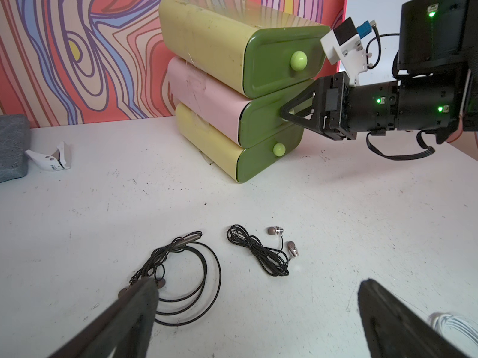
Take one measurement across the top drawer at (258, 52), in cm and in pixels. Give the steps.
True span ≈ 26.0 cm
Endpoints: (160, 21), (318, 71)
Apparent span = √((318 - 160)² + (71 - 21)²) = 166 px
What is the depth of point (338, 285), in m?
0.27
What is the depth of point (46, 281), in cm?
23.0
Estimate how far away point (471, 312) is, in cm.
25.9
